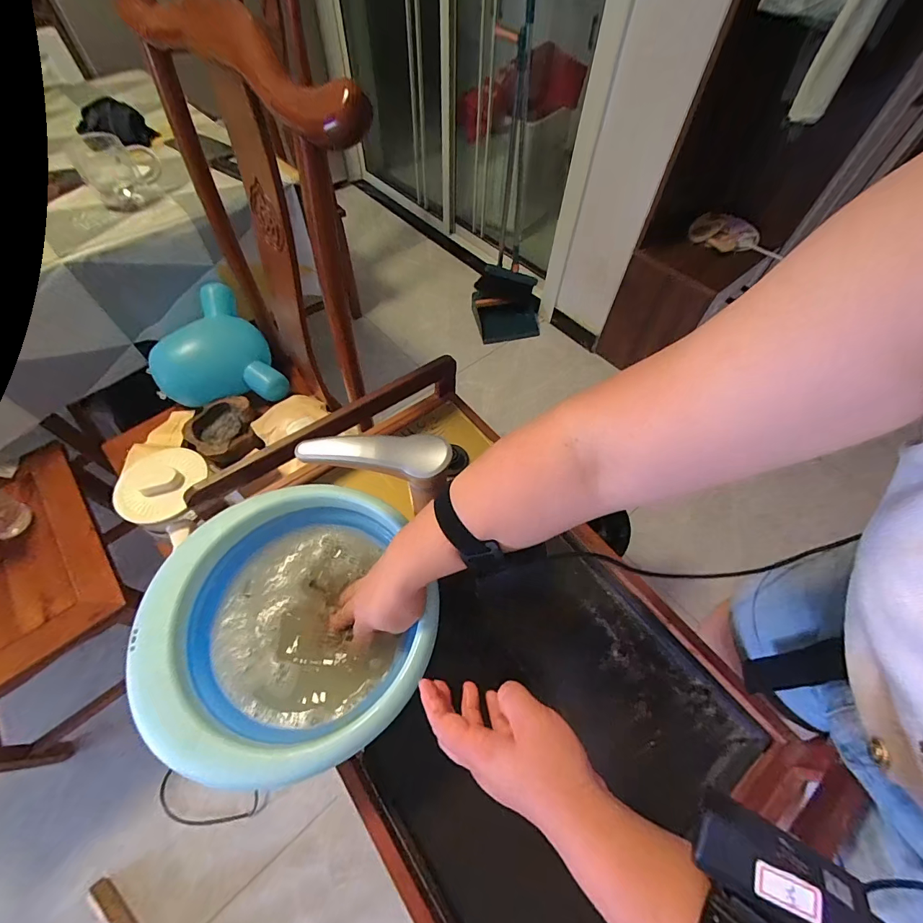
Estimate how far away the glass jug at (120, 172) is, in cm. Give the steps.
Endpoints: (72, 164), (160, 164)
True size ≈ 17.0 cm
Size in the image = 160 − 72 = 88 px
Focal length ≈ 410 px
Distance from the camera = focal length × true size ÷ size in the image = 410 × 17.0 ÷ 88 = 79.2 cm
